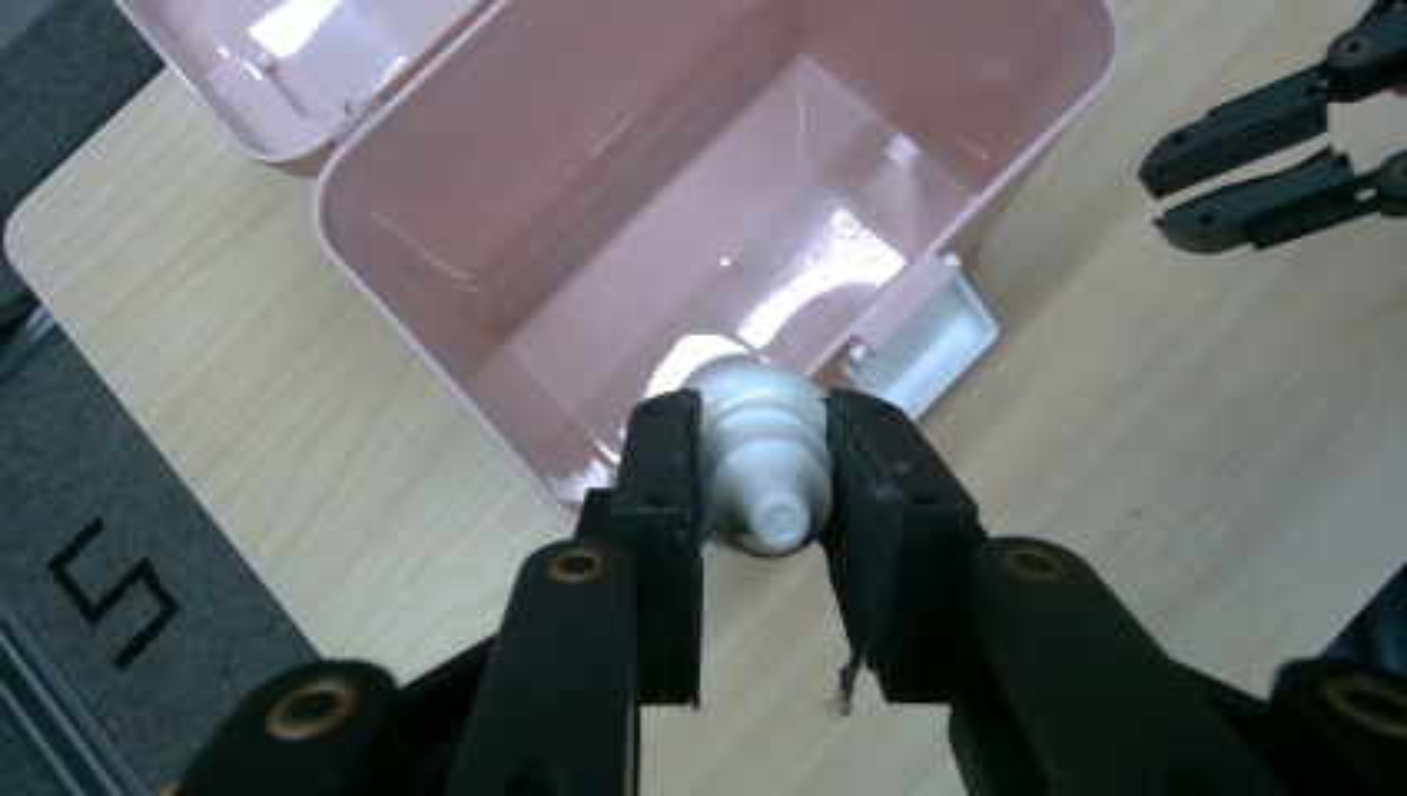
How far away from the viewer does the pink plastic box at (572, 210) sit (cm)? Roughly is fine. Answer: 34
